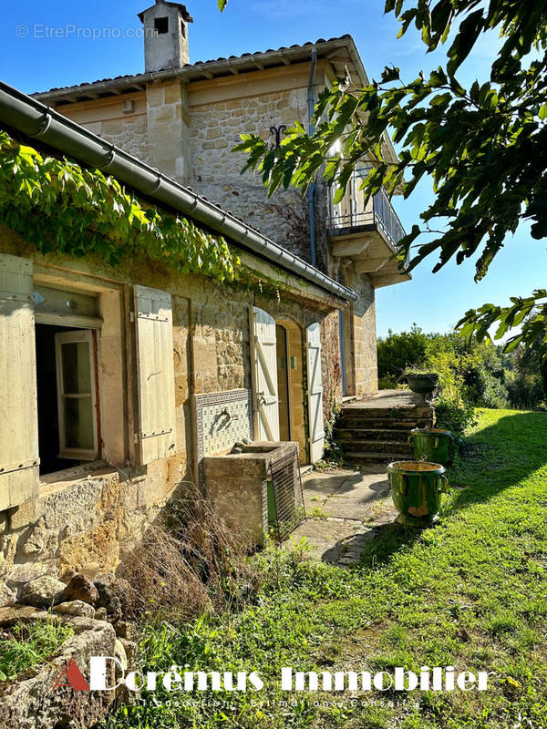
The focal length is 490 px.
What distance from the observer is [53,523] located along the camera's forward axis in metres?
3.30

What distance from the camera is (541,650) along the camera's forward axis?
3.16m

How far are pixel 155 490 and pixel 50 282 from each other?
6.56 feet

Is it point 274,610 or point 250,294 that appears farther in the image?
point 250,294

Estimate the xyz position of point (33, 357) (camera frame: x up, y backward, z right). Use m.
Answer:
(0.04, -3.12, -1.53)

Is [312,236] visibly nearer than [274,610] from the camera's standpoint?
No

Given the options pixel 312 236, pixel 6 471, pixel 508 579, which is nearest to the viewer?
pixel 6 471

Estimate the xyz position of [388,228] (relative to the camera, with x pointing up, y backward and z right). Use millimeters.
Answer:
(3108, -11195, 2630)

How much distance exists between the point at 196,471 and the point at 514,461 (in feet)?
20.6

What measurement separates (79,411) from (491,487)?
5663mm

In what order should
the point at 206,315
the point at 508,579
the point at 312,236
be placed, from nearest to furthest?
the point at 508,579 → the point at 206,315 → the point at 312,236

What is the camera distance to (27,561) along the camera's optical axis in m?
3.09

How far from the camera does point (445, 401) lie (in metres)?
11.2

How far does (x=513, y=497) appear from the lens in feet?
21.1

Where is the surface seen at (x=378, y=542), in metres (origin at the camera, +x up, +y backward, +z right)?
(-1.80, -4.95, 1.06)

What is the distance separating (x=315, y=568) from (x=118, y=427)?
2.10 meters

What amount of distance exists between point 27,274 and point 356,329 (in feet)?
31.9

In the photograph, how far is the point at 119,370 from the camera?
4.05m

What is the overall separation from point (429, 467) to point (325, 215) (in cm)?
578

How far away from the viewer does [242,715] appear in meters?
2.61

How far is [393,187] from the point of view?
1.46 m

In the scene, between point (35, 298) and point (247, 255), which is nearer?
point (35, 298)

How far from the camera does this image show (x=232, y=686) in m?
2.81
